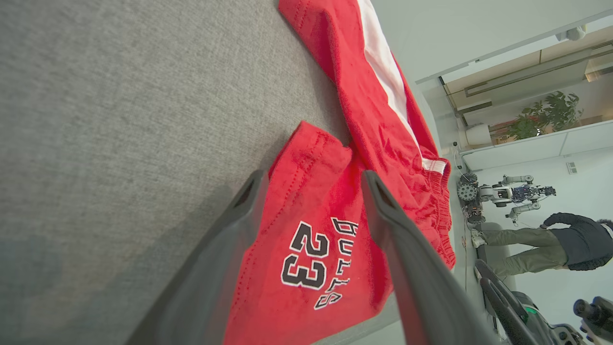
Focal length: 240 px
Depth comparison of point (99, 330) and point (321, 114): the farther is point (321, 114).
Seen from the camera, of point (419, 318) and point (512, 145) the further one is point (512, 145).
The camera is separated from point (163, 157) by 3.8 inches.
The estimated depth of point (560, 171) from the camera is 99.1 inches.
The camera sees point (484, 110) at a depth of 132.6 inches.
